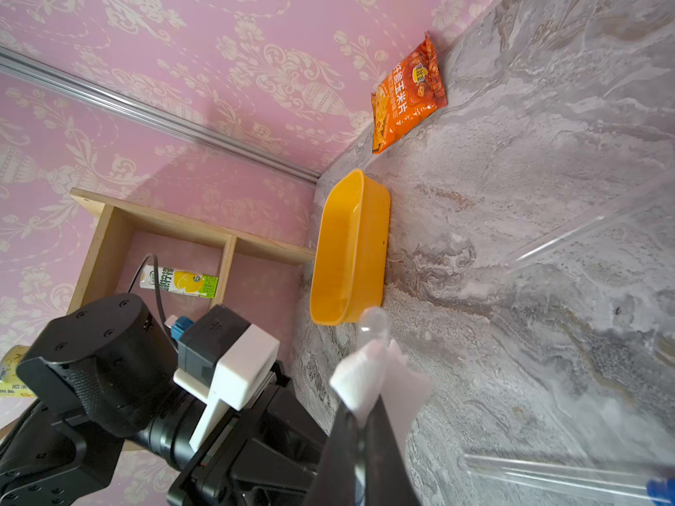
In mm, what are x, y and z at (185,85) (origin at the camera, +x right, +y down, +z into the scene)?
(-337, -351, 656)

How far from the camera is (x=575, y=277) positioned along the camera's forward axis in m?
0.211

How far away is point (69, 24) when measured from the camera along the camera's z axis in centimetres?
55.7

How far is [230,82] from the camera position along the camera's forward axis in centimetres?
62.3

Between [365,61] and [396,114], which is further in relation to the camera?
[365,61]

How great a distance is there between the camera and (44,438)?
0.227m

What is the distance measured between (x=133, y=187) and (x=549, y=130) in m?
0.856

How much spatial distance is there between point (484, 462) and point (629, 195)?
0.762 ft

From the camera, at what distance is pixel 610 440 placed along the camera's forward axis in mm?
175

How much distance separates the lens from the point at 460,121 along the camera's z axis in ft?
1.200

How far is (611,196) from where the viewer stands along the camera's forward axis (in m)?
0.199

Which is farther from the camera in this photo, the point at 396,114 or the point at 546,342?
the point at 396,114

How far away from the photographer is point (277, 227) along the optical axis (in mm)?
888

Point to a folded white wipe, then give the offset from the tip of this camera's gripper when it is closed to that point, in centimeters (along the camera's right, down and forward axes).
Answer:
[372, 380], offset (0.3, -1.4, -1.3)

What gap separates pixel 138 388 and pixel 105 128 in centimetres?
76.2

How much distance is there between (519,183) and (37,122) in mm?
962

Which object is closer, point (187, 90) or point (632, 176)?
point (632, 176)

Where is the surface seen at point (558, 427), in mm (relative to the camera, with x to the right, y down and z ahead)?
(165, 121, 202)
